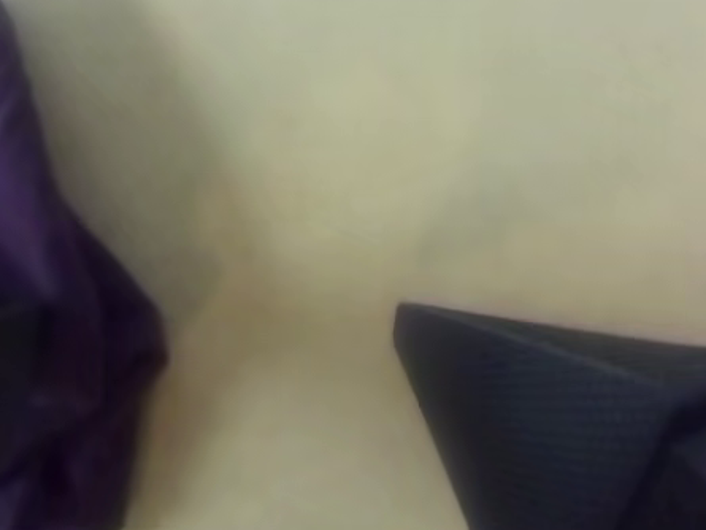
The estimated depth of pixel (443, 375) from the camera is 9.7 cm.
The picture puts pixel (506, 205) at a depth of 14.3 cm.
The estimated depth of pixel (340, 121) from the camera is 13.9 cm.
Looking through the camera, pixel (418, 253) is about 14.0 cm away.
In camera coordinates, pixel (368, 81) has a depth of 14.1 cm.
